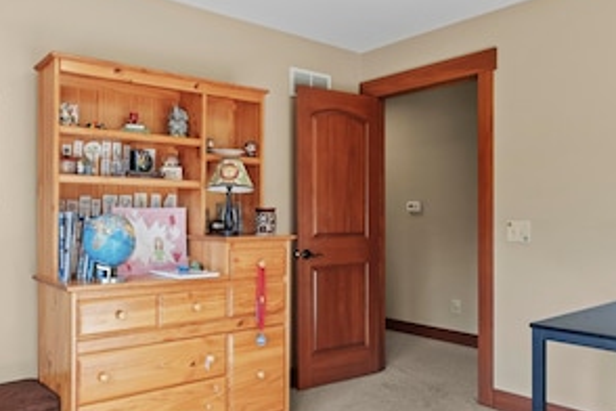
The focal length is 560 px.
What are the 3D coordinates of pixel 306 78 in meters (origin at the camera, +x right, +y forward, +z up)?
(-0.05, 4.23, 0.93)

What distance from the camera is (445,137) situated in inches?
224

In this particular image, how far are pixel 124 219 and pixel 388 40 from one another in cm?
260

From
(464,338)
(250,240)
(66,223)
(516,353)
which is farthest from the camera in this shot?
(464,338)

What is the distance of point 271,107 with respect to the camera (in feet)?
13.0

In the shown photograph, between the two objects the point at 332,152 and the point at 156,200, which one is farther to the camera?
the point at 332,152

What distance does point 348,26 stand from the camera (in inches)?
159

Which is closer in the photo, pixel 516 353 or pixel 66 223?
pixel 66 223

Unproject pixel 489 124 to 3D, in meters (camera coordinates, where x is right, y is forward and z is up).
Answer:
(1.09, 3.87, 0.50)

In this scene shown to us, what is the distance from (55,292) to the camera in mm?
2405

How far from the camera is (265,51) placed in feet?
12.9

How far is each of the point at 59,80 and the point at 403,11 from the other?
225 centimetres

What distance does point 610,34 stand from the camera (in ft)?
11.2

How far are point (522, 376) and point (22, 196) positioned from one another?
3.11 meters

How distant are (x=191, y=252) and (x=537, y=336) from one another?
1716mm

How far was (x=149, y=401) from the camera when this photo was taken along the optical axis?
2473 mm

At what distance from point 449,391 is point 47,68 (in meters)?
3.30

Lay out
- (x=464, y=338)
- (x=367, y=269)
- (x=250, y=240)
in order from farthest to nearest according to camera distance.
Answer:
(x=464, y=338) > (x=367, y=269) > (x=250, y=240)

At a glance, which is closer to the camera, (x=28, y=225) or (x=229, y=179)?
(x=28, y=225)

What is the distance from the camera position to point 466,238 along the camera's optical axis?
18.2 feet

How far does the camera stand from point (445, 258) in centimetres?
570

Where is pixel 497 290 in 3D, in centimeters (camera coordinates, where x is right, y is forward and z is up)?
(114, 380, -54)

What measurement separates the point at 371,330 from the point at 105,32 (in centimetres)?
288
